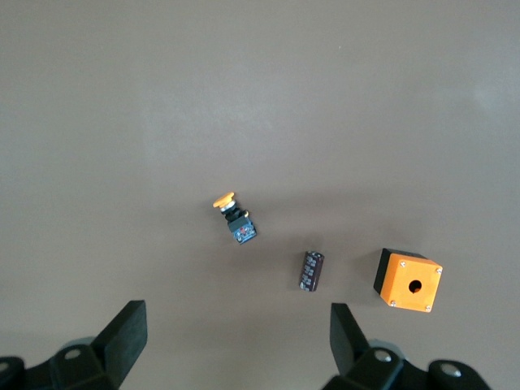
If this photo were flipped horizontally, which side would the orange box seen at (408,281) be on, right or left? Left
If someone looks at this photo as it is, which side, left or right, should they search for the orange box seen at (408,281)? Right
